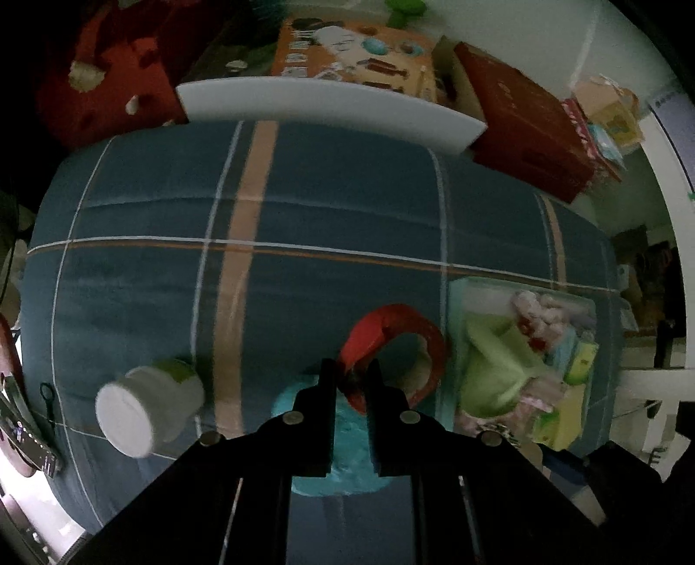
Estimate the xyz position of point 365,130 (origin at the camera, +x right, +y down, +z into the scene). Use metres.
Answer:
(0.026, -0.220, 0.299)

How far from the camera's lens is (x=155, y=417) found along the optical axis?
11.7 cm

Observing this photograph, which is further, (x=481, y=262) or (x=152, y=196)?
(x=481, y=262)

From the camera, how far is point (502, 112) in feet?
0.942

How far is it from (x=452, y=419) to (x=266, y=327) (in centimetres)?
18.9

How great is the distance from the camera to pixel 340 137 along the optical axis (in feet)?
0.868

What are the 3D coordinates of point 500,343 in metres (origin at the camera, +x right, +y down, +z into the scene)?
(0.141, 0.040, 0.213)

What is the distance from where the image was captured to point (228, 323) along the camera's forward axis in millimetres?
216

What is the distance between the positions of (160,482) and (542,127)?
596 millimetres

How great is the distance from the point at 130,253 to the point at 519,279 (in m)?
0.443

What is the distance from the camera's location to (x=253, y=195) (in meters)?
0.234

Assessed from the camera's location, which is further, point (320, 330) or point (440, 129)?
point (440, 129)

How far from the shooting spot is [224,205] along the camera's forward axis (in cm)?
22.7

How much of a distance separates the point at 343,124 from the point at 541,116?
39.9 cm

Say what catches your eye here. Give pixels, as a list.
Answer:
- red ring (398, 348)

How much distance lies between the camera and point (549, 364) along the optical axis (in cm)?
26.0

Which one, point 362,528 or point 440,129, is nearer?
point 362,528

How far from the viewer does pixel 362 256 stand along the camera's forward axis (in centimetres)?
24.8
